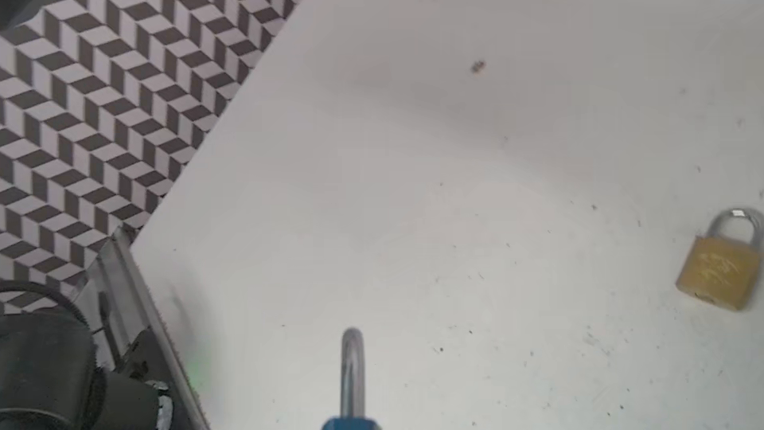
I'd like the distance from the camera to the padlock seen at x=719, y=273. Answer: about 9.0 inches
